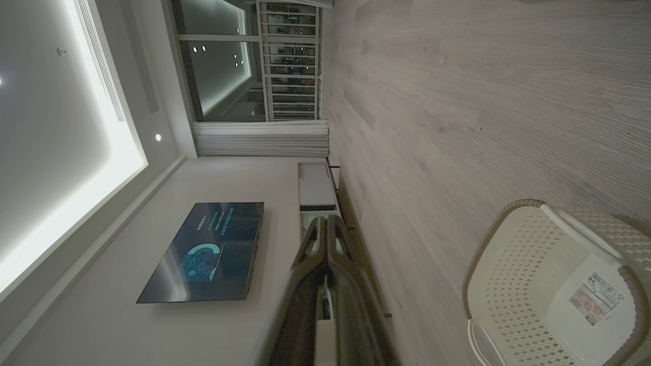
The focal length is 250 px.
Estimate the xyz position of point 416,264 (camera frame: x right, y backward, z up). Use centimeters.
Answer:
(40.1, -111.0, -35.2)

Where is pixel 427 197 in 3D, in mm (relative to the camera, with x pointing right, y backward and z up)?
(402, -987, -56)

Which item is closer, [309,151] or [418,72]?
[418,72]

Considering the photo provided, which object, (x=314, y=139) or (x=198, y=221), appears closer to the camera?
(x=198, y=221)

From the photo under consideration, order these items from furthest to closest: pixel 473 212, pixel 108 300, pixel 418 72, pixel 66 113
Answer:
pixel 66 113 > pixel 108 300 > pixel 418 72 > pixel 473 212

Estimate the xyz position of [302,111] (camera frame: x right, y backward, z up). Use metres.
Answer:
(-0.360, -4.248, 1.212)

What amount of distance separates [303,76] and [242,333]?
3629 mm

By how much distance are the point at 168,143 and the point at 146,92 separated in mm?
741

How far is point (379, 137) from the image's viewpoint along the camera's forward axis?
157.4 cm

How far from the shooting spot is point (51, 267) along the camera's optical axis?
183.5 cm

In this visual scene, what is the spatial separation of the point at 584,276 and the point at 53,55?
394.9 centimetres

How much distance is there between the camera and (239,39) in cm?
390.6

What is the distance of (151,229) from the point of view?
2448 mm

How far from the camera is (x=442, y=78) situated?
86.2cm

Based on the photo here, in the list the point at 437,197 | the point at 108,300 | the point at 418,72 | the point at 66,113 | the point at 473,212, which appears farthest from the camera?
the point at 66,113

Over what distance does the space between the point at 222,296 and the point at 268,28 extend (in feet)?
12.174

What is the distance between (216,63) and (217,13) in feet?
2.311

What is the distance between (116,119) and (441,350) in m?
3.900

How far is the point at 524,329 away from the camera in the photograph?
478 mm

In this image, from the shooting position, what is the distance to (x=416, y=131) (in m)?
1.065

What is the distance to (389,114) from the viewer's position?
4.579 feet

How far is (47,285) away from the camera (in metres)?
1.787

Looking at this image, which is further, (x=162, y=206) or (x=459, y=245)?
(x=162, y=206)
